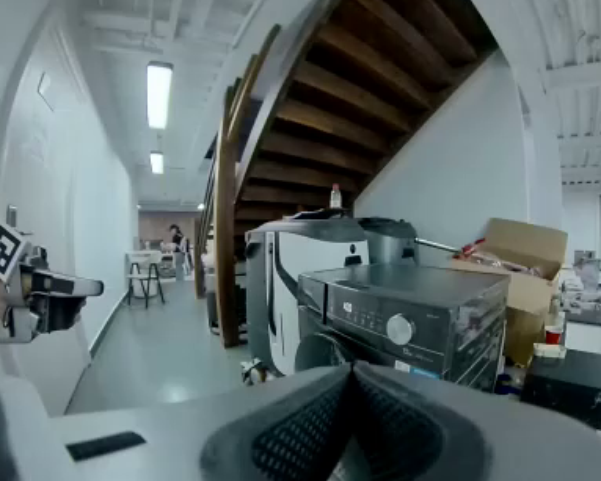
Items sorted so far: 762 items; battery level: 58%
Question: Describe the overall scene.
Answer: This is an indoor space with white walls, a long corridor on the left and a brown flight of stairs rising overhead. Appliances and an open cardboard box are gathered beneath the stairs, and a person stands at the far end of the corridor. Parts of a robot or gripper show at the bottom and left edges.

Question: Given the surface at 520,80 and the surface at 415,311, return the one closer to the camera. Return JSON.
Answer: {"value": "surface at 415,311"}

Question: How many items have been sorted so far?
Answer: 762 items

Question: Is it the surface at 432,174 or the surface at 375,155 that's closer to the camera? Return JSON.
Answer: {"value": "surface at 432,174"}

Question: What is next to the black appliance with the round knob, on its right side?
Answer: An open cardboard box is next to it on the right.

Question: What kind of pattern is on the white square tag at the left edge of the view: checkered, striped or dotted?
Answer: Checkered

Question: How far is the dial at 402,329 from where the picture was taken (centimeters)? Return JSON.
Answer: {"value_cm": 44.3}

